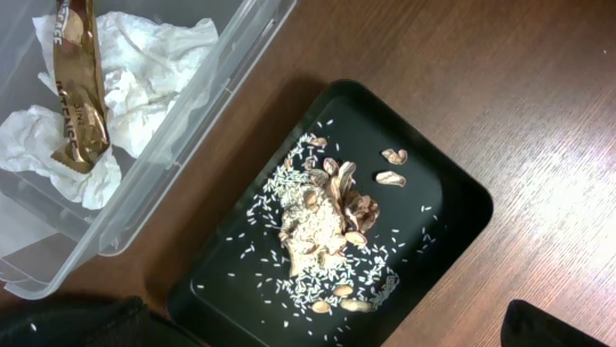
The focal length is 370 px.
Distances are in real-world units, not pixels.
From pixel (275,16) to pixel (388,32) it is 4.1 inches.
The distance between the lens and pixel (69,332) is 2.9 inches.
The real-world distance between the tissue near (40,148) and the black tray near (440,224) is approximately 14.6 inches.
